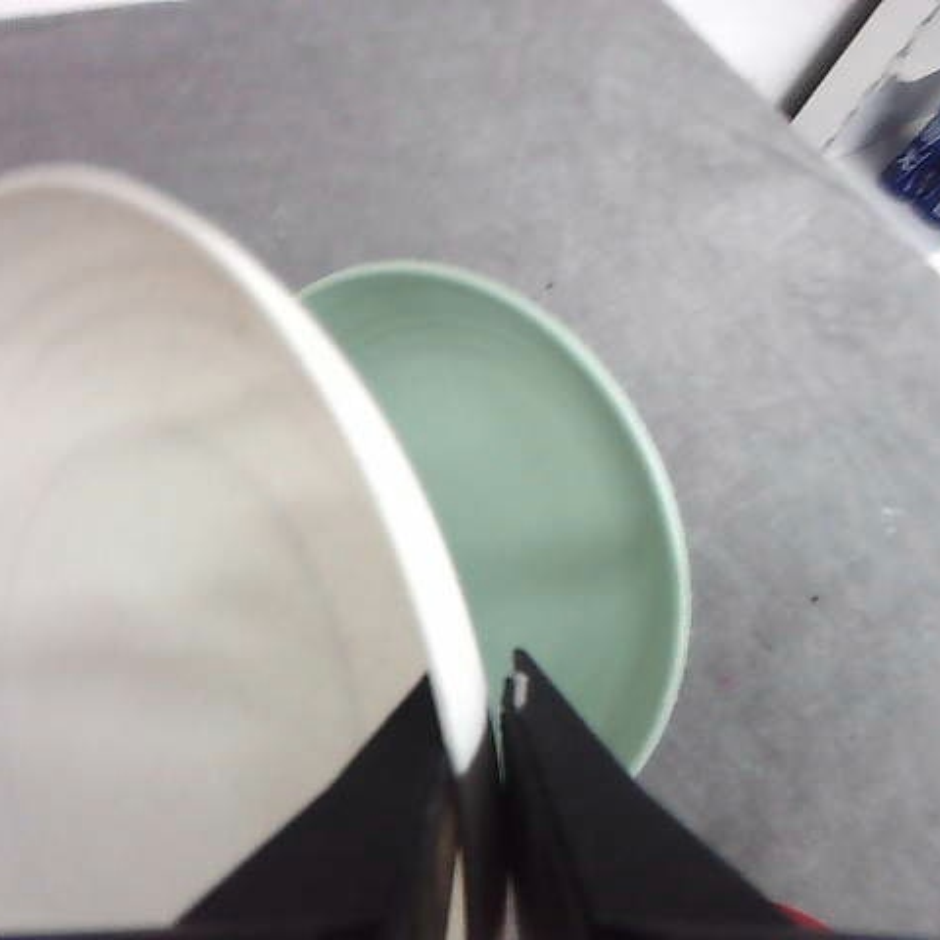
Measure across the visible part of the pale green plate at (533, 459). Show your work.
Physical size ≈ 16.2 cm
Opposite edges: (426, 265), (654, 742)
Apparent size = √((654 − 426)² + (742 − 265)²) = 529 px
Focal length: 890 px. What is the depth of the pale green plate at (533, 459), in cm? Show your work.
Distance from the camera = focal length × physical size / apparent size = 890 × 16.2 / 529 = 27.3 cm
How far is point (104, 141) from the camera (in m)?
0.493
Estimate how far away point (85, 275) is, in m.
0.169
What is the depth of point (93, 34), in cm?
53.3
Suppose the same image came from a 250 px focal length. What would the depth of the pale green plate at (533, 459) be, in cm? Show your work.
Distance from the camera = focal length × physical size / apparent size = 250 × 16.2 / 529 = 7.7 cm
